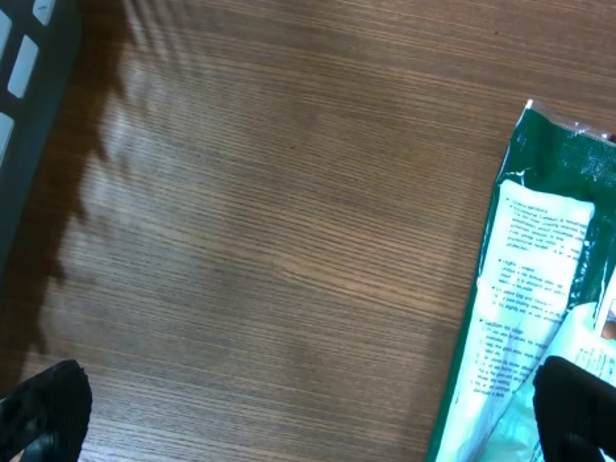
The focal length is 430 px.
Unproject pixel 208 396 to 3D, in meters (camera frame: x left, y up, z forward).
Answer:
(0.055, -0.091, 0.235)

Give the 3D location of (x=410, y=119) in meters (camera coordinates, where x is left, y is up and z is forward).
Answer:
(-0.060, 0.066, 0.250)

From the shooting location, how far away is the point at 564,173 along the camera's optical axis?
0.24 m

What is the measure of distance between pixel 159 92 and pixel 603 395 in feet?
0.81

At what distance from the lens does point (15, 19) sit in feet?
0.59

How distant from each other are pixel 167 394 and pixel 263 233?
0.10 m

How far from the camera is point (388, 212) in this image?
245 millimetres

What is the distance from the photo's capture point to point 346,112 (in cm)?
25.0

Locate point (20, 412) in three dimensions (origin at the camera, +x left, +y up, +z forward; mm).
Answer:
(49, -31, 72)

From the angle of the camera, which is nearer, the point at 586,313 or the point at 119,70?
the point at 586,313

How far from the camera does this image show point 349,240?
243 millimetres

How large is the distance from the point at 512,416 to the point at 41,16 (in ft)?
0.99

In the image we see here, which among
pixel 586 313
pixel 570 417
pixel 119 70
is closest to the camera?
pixel 570 417

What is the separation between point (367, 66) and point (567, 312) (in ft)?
0.58

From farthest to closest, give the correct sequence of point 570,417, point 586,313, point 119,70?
point 119,70
point 586,313
point 570,417

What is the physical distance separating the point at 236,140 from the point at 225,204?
0.124ft

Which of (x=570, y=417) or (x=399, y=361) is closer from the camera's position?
(x=570, y=417)

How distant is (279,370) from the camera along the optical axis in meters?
0.24

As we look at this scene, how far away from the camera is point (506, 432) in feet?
0.71

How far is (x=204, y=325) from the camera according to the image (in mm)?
238

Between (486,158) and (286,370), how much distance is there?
0.17 metres

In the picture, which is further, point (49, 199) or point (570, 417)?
point (49, 199)

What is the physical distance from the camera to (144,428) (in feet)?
0.76
